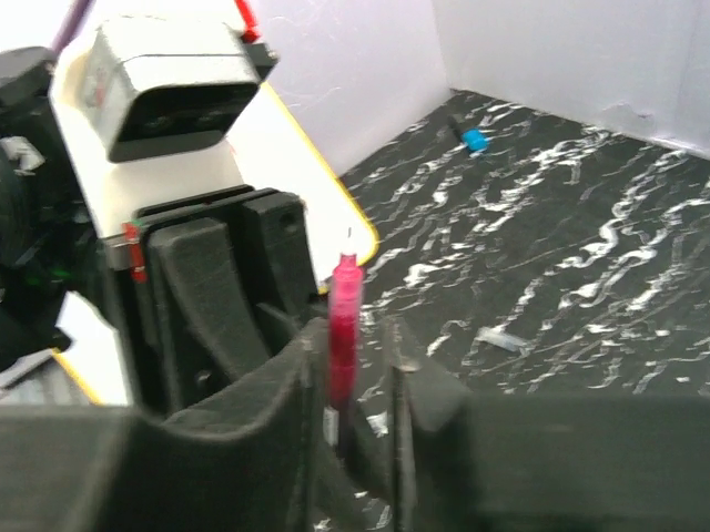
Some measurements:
Estimate the camera's range to pixel 332,365.
(A) 155 mm
(B) 93 mm
Answer: (A)
Estimate the camera's range to pixel 395,176.
(A) 723 mm
(B) 467 mm
Answer: (A)
Estimate the camera's range to pixel 184,169.
(A) 175 mm
(B) 87 mm
Answer: (A)
